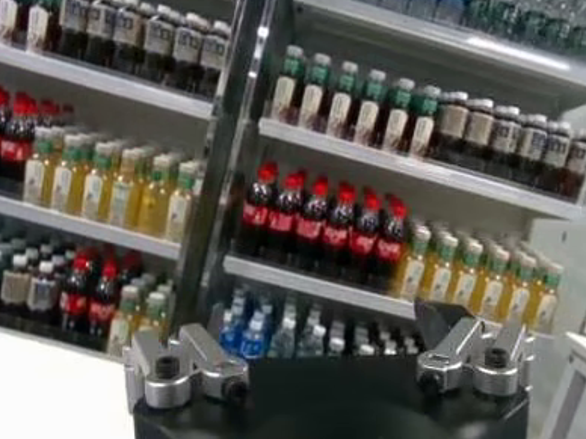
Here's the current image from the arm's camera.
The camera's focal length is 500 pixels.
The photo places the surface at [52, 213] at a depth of 126cm.
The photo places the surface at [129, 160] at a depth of 128cm.
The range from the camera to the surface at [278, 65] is 127cm.
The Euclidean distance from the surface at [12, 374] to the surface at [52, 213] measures 92cm.
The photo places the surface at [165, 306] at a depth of 132cm.
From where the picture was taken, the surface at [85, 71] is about 124cm away.
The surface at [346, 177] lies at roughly 154cm from the camera.
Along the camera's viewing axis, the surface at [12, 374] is 42cm out.
